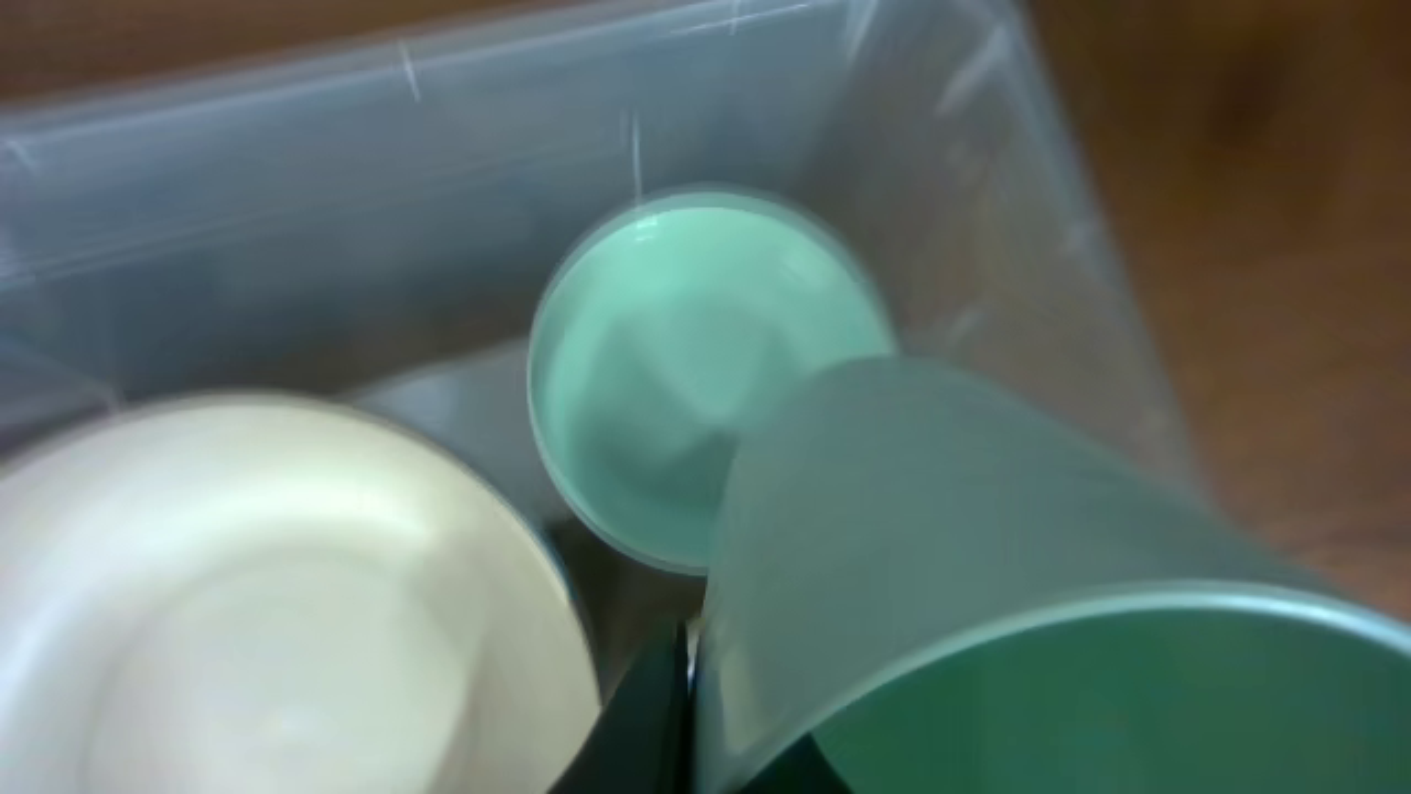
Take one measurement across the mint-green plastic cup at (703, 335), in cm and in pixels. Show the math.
Physical size ≈ 12.2 cm
Edge pixels: (565, 497), (803, 219)
Size in the image = √((803 − 565)² + (497 − 219)²) = 366 px
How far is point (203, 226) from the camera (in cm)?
19.4
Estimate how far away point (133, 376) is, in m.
0.263
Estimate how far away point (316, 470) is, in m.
0.224
